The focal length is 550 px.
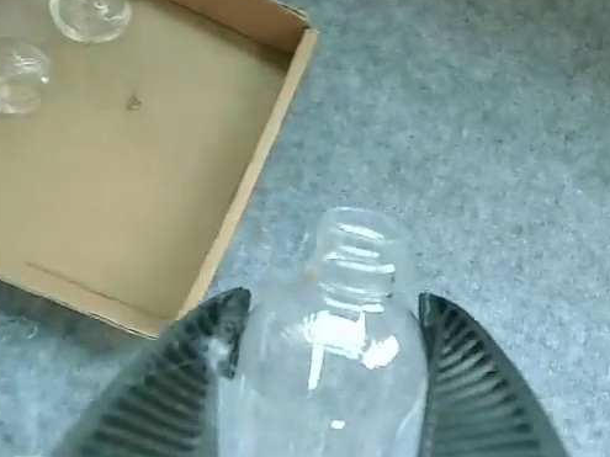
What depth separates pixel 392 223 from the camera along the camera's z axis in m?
0.285

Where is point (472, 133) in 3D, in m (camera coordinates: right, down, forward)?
(0.091, -0.051, 0.296)

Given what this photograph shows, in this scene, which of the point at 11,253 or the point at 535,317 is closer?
the point at 11,253

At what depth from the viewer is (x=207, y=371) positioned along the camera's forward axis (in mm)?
102

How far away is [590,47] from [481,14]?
0.068m

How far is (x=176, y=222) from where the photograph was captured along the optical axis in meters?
0.271

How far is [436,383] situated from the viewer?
9.5 cm

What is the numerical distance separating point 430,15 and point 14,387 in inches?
10.86

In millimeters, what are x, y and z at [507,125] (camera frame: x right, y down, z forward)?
(111, -57, 299)

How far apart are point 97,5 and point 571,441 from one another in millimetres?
321

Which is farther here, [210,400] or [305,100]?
[305,100]

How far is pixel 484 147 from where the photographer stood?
29.6 cm

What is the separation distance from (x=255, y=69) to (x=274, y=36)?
0.067ft

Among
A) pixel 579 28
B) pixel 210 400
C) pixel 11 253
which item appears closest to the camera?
pixel 210 400

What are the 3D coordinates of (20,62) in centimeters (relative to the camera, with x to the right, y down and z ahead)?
(-13.5, -7.9, 26.8)

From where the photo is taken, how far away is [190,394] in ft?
0.313

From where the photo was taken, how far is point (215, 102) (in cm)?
27.7

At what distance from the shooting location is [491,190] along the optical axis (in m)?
0.295

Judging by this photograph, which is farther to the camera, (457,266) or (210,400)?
(457,266)

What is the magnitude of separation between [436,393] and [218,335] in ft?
0.138

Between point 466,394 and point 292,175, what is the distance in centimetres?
20.0

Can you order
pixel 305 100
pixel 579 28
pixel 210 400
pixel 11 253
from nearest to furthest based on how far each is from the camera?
pixel 210 400 → pixel 11 253 → pixel 305 100 → pixel 579 28

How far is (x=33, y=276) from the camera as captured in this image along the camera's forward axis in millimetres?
243
